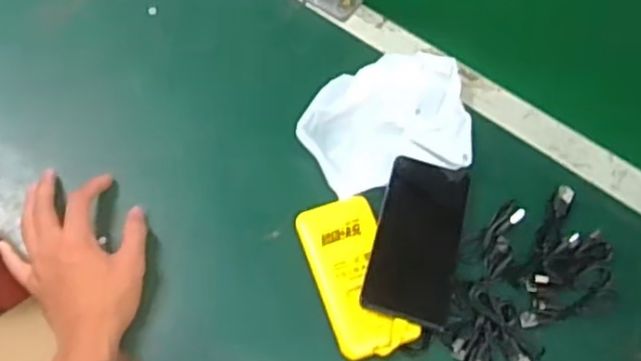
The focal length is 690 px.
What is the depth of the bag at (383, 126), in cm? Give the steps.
Opposite edges: (295, 135), (461, 91)
Actual size across the view: about 16.6 cm
Size in the image = sqrt((461 - 295)^2 + (135 - 91)^2) = 172 px
Distance from the camera = focal length * actual size / size in the image = 690 * 16.6 / 172 = 66.6 cm
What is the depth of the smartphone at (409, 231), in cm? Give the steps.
Opposite edges: (431, 164), (401, 318)
Actual size across the view: about 13.8 cm
Size in the image = sqrt((431 - 401)^2 + (318 - 164)^2) = 157 px
Distance from the camera = focal length * actual size / size in the image = 690 * 13.8 / 157 = 60.6 cm
